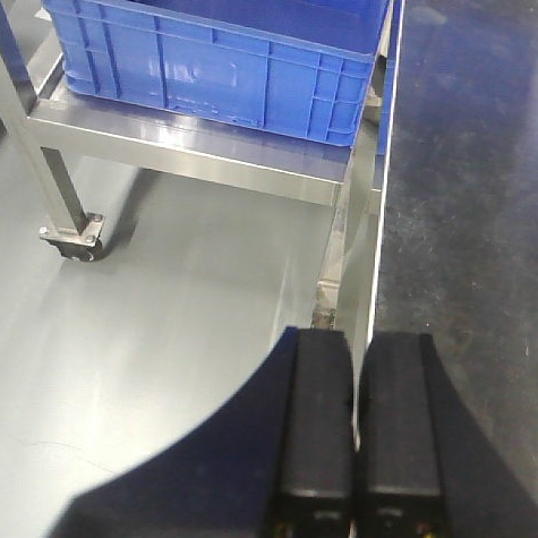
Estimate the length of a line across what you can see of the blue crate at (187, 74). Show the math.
Actual size ~ 41.3 cm
Endpoints: (66, 74), (372, 74)
Size in pixels = 372 - 66 = 306 px
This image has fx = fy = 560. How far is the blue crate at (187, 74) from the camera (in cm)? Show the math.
Depth = focal length * actual size / size in pixels = 560 * 41.3 / 306 = 75.6 cm
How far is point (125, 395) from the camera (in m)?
0.98
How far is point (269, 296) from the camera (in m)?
1.13
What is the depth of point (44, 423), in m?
0.94
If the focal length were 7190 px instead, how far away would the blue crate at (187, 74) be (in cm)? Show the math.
Depth = focal length * actual size / size in pixels = 7190 * 41.3 / 306 = 970.4 cm
